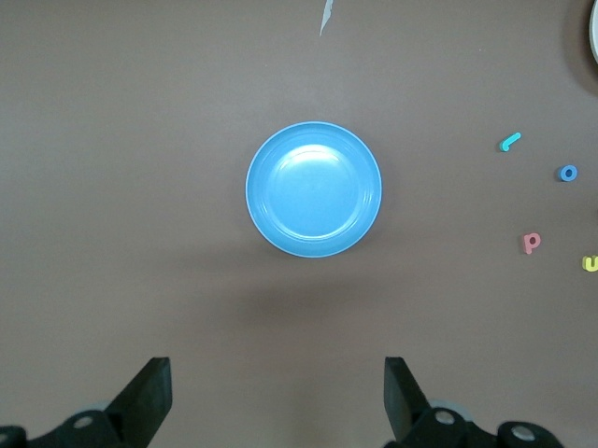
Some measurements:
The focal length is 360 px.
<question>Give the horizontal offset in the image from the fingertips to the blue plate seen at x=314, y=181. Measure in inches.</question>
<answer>Probably 1.1 in to the right.</answer>
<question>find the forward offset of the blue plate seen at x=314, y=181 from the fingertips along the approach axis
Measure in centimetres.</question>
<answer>That'd be 38.5 cm.</answer>
